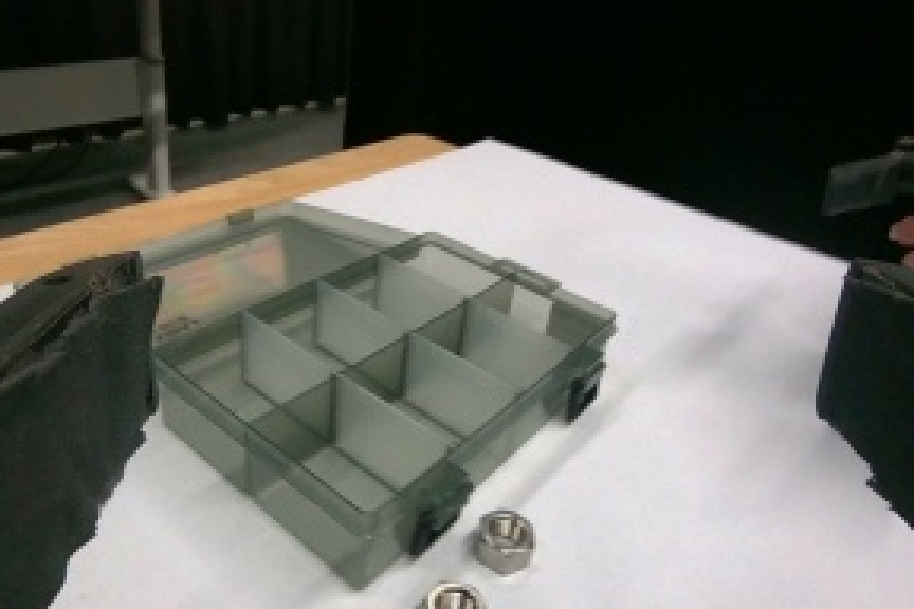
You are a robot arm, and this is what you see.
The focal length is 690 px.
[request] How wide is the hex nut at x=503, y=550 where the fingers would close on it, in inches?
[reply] Probably around 0.9 in.
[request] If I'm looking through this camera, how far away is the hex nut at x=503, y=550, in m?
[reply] Approximately 0.261 m.
